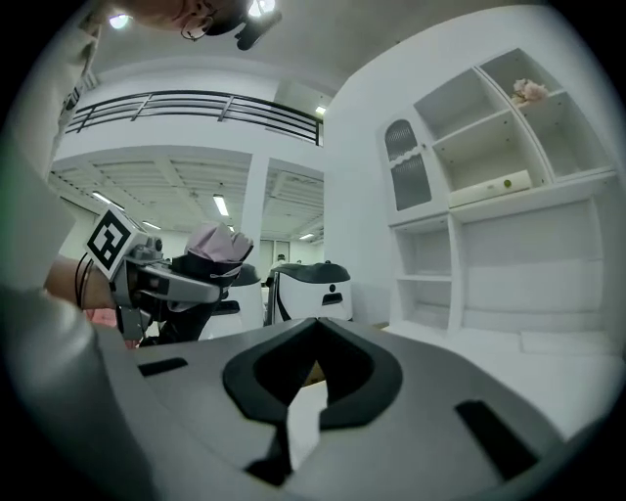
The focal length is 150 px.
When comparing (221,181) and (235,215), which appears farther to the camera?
(235,215)

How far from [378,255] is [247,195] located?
1.414 meters

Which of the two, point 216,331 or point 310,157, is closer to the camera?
point 216,331

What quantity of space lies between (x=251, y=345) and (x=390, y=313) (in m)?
0.767

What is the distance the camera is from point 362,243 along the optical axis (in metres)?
1.219

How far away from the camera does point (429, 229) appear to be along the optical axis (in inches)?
24.93

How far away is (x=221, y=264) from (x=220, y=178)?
287.4 centimetres

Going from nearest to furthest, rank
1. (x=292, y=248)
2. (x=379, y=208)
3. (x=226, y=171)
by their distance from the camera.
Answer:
(x=379, y=208) < (x=226, y=171) < (x=292, y=248)

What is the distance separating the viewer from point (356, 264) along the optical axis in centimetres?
126.4

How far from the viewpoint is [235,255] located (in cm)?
17.8

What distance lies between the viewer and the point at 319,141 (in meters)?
2.144

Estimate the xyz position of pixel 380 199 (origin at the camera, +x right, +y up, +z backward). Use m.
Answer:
(0.492, 0.368, -1.049)

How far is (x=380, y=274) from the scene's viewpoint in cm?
101.5

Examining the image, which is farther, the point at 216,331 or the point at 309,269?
the point at 309,269

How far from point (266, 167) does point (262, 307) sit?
4.971 feet

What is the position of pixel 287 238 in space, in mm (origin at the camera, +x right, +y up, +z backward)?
(-1000, 308, -4965)

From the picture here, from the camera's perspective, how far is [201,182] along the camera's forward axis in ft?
7.286

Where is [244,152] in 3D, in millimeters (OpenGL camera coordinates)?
(-841, 1106, -1445)

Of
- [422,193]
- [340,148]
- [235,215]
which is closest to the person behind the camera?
[422,193]

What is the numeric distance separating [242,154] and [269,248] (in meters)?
3.537

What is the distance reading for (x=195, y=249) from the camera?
155 mm

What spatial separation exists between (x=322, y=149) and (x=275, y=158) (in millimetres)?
760

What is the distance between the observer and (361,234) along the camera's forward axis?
1233 millimetres
